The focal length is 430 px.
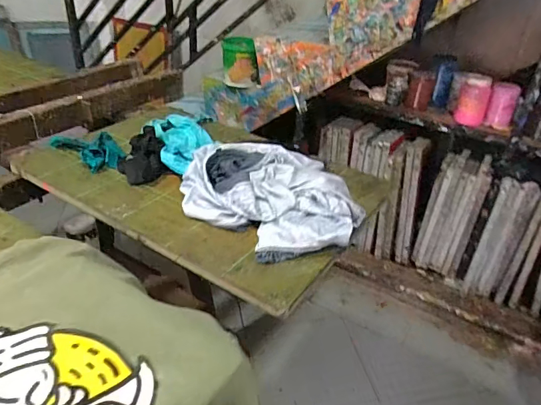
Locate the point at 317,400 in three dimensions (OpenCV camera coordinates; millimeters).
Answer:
(159, 672, 1454)

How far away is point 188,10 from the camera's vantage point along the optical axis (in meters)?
2.022

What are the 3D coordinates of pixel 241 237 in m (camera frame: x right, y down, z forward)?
(-0.044, 0.053, 0.649)

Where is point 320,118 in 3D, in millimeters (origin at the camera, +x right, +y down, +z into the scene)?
(237, -399, 2046)

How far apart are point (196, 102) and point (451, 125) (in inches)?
48.28

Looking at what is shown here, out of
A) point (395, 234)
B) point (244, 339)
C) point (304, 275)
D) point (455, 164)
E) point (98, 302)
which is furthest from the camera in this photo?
point (395, 234)

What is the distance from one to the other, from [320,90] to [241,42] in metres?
0.420

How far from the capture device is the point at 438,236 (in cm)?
189.4

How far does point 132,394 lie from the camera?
427 mm

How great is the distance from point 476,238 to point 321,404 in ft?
3.116

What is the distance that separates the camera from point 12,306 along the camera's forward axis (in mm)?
503

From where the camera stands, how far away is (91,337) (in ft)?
1.564

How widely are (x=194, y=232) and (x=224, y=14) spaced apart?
83.87 inches

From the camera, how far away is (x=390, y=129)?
6.105 feet

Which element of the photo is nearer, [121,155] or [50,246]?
[50,246]

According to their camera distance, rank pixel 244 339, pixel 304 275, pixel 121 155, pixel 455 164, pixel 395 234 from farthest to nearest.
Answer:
pixel 395 234
pixel 455 164
pixel 244 339
pixel 121 155
pixel 304 275

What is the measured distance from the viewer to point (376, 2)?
1470 millimetres

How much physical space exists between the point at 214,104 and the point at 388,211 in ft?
3.082

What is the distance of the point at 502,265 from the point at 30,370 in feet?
5.850

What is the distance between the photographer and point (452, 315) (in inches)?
72.06

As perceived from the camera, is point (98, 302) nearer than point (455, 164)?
Yes

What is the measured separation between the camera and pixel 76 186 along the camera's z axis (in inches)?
30.11

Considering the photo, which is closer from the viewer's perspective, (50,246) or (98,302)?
(98,302)
